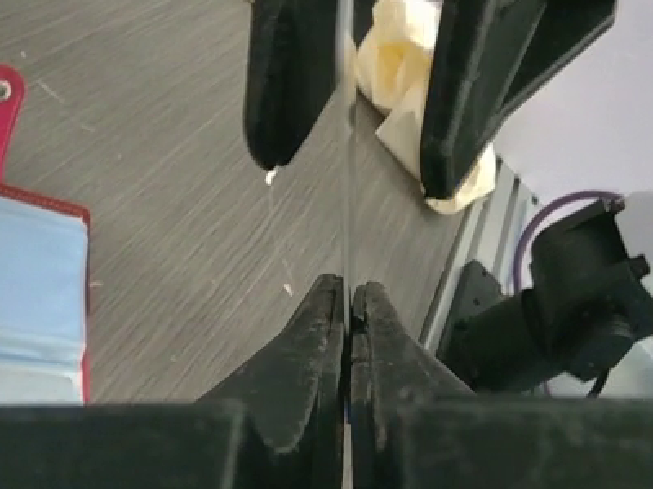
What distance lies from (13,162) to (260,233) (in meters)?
0.147

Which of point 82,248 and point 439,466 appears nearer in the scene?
point 439,466

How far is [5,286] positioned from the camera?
0.962 ft

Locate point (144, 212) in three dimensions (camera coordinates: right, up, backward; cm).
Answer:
(-9.6, 1.7, -37.7)

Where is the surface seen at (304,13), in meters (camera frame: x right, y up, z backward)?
(-0.004, 0.045, -0.134)

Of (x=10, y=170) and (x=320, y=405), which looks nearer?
(x=320, y=405)

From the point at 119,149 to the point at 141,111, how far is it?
0.036 meters

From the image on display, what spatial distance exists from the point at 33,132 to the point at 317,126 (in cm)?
23.6

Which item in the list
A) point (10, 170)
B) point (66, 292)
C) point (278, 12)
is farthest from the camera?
point (10, 170)

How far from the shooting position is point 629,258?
399mm

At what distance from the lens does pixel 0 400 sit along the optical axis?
0.886 ft

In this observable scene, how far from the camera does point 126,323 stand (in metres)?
0.336

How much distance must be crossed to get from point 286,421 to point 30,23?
38.0 cm

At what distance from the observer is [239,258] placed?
0.408 m

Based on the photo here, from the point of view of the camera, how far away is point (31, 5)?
1.305ft

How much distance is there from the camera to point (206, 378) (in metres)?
0.351

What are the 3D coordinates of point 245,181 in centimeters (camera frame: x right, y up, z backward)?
(-5.1, 4.0, -44.8)

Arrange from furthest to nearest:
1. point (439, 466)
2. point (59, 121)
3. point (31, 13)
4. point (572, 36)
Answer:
point (31, 13)
point (59, 121)
point (572, 36)
point (439, 466)

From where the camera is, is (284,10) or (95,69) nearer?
(284,10)

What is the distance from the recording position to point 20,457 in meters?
0.034

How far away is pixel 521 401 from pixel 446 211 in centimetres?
54.5

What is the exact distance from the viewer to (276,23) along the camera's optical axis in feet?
0.425

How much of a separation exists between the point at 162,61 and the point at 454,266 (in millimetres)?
278
